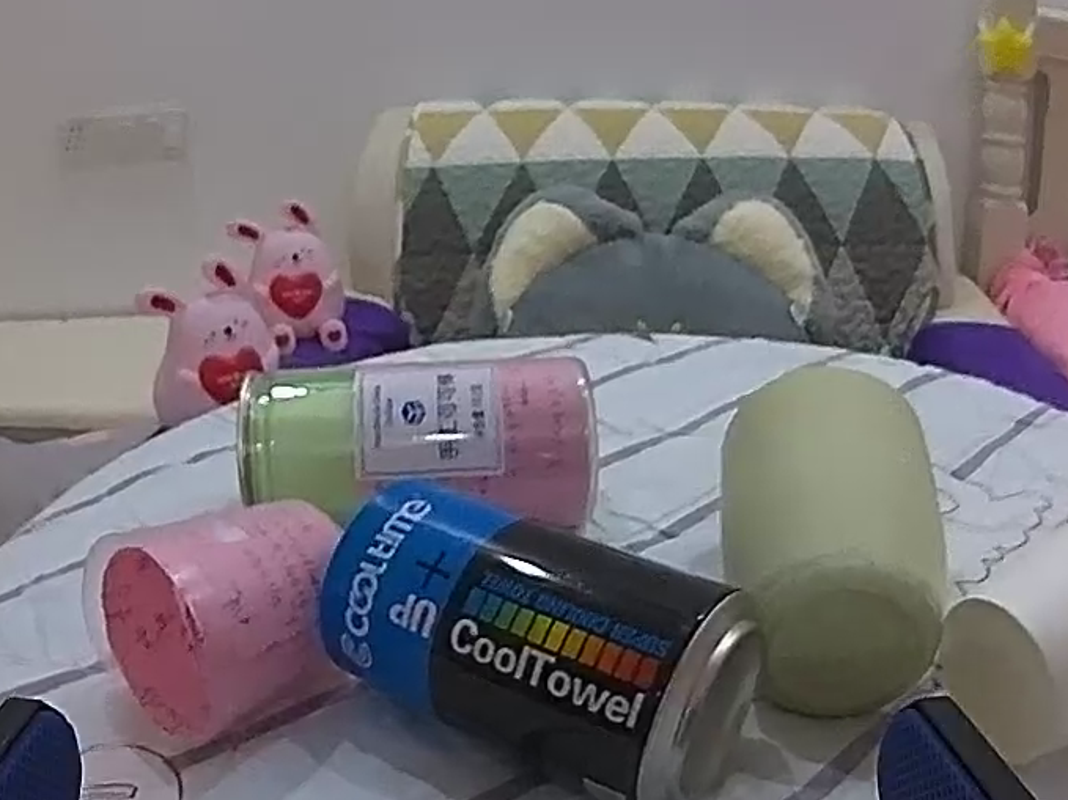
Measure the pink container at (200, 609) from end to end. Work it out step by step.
Real size ≈ 6.0 cm
Opposite edges: (198, 516), (252, 722)
Apparent size = √((252 - 198)² + (722 - 516)²) = 213 px
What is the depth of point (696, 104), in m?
1.206
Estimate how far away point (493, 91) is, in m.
1.278
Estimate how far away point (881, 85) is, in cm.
117.3
